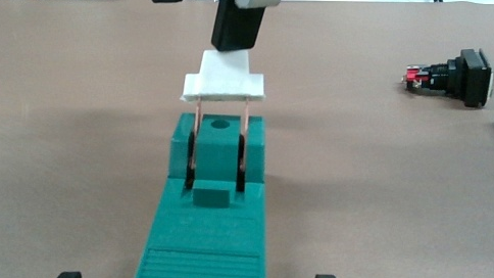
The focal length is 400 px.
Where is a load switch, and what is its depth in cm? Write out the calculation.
Position in the image: (202, 244)
Endpoints: (146, 241), (264, 249)
Size in pixels = √((264 - 146)² + (249 - 241)²) = 118 px
True size ≈ 4.2 cm
Depth = focal length × true size / size in pixels = 400 × 4.2 / 118 = 14.2 cm
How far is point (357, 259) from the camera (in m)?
0.18
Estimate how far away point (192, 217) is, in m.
0.15
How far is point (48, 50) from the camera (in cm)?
42.8
